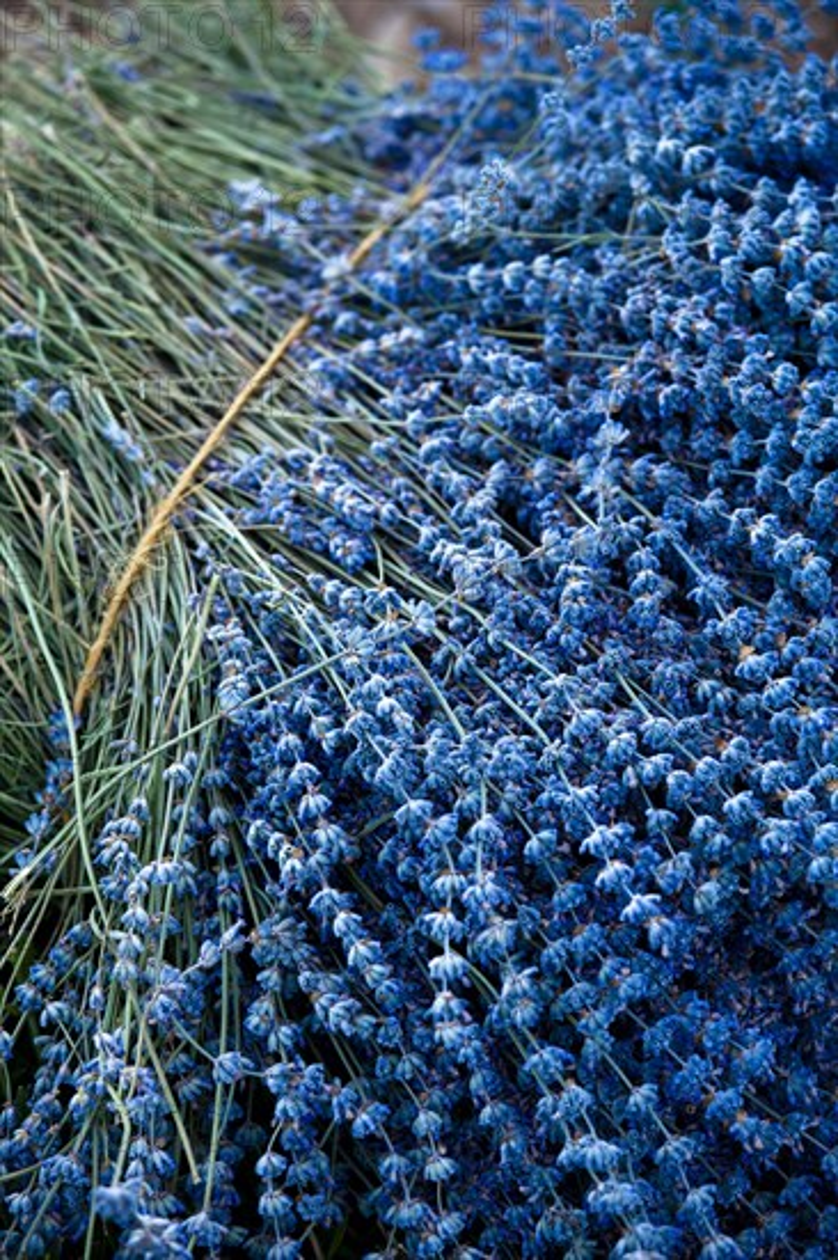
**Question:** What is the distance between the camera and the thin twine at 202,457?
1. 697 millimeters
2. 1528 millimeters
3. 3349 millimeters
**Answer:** 1

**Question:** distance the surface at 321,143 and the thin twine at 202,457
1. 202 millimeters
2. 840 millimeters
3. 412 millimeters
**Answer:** 1

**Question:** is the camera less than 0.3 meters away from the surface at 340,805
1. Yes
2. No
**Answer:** 2

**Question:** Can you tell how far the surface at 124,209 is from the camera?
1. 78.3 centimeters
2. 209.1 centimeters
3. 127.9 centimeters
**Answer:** 1

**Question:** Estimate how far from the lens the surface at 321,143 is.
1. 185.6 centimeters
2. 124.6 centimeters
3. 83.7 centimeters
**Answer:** 3

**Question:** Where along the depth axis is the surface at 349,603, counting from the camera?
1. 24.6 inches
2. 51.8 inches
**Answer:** 1

